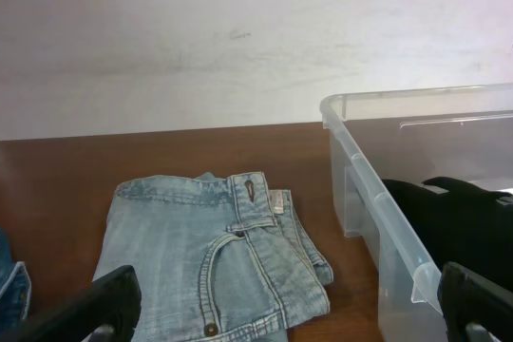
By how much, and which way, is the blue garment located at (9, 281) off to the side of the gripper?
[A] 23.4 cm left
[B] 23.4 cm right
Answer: A
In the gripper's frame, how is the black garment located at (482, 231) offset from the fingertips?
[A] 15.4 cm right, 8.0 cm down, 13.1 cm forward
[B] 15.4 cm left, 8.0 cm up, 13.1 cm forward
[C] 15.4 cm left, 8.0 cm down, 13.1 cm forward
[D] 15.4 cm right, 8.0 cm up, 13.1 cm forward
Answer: A
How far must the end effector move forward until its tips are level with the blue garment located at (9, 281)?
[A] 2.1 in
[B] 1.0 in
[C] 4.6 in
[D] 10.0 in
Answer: C
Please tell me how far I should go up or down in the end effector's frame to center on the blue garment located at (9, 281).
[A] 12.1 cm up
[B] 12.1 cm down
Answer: B
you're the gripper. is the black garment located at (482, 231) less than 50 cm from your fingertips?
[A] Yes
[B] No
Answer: A
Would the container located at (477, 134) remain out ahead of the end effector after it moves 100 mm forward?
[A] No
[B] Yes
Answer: B
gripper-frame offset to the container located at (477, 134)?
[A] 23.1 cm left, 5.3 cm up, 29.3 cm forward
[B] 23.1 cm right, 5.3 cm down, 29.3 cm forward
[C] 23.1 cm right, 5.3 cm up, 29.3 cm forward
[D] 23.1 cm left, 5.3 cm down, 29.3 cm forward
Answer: B
